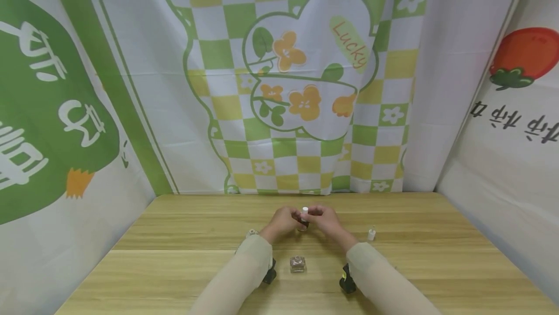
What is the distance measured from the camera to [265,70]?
0.528m

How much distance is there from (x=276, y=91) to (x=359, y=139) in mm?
306

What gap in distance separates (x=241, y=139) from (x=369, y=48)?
406 millimetres

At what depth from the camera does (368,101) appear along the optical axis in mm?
591

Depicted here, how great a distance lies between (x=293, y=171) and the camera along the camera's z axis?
2.248 ft

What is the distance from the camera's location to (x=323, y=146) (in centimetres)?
63.1

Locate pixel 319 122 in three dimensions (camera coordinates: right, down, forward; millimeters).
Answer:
(89, -105, 581)

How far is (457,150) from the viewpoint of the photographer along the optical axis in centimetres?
69.0

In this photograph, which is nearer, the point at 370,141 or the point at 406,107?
the point at 406,107

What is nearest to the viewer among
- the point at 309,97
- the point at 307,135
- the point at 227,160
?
the point at 309,97

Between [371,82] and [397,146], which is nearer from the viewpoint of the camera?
[371,82]

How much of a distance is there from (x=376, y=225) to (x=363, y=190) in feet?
0.545

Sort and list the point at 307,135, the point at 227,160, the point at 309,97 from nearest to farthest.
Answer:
the point at 309,97 → the point at 307,135 → the point at 227,160

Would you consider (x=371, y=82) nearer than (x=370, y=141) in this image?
Yes

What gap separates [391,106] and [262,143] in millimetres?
373

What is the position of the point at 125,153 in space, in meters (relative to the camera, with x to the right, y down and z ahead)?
(-0.483, -0.011, 0.643)

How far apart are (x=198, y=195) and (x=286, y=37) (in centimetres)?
61.3

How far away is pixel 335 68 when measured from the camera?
51.1 centimetres

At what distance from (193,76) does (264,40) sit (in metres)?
0.198

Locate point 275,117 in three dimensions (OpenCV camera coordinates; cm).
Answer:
(-3.0, -12.2, 59.3)

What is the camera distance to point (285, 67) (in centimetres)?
51.6

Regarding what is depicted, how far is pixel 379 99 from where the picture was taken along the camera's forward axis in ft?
1.901

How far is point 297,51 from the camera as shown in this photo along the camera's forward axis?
49.6cm
